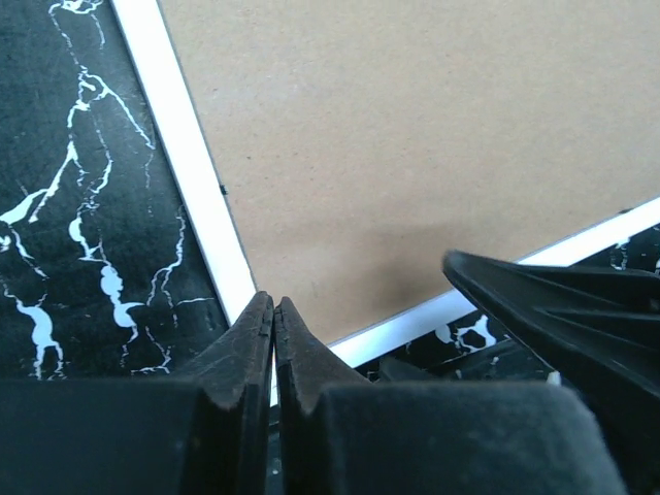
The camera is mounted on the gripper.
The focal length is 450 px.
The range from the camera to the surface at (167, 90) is 18.1 centimetres.
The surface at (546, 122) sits 26.1 centimetres from the camera.
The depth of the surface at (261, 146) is 19.9 centimetres.
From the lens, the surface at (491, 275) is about 18.0 centimetres away.
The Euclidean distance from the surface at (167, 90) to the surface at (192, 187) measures 4.2 centimetres.
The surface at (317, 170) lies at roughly 21.2 centimetres from the camera.
